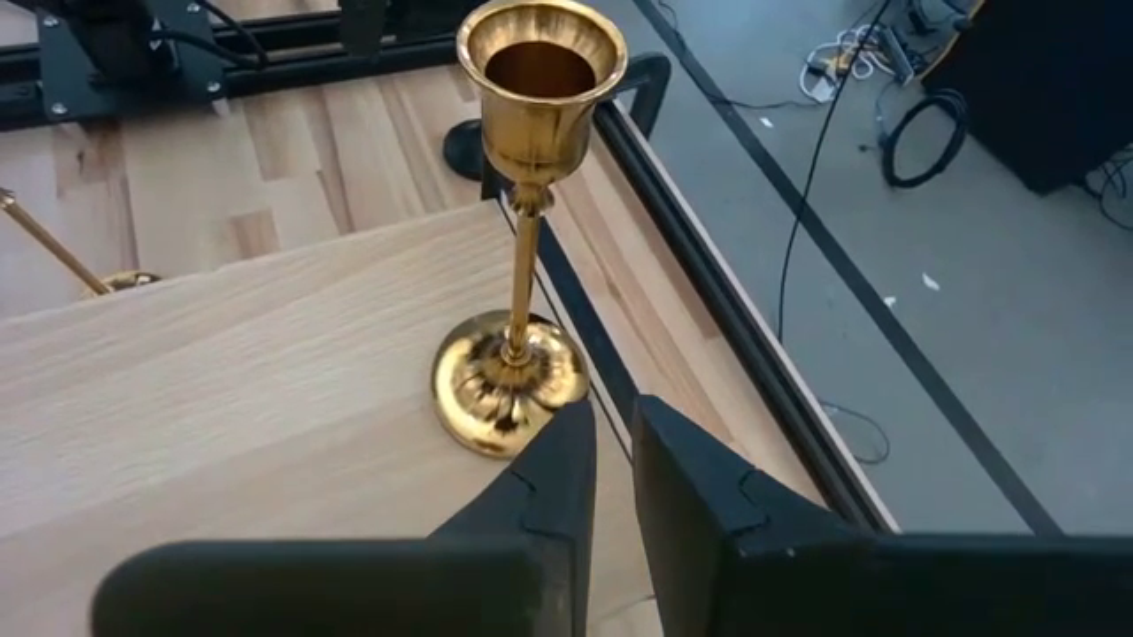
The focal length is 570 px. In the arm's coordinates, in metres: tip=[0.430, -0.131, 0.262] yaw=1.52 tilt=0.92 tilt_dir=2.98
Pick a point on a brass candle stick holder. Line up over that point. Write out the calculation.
Brass candle stick holder: at (540, 46)
Going straight down, the gripper lands at: (542, 543)
Gap right in the picture ≈ -0.019 m
Gap up in the picture ≈ 0.079 m
Picture right, in the arm's axes = (cos(yaw), sin(yaw)) = (cos(1.52), sin(1.52)) = (0.051, 0.999)
Picture up, in the arm's axes = (-sin(yaw), cos(yaw)) = (-0.999, 0.051)
Move = gap right × picture right + gap up × picture up = -0.019 × (0.051, 0.999) + 0.079 × (-0.999, 0.051) = (-0.080, -0.015) m
Target = tip + move = (0.430, -0.131) + (-0.080, -0.015) = (0.350, -0.146) m
Distance to move = √((-0.080)² + (-0.015)²) = 0.081 m
Lined up already (within 0.02 m)? 0.081 ≥ 0.02, so no
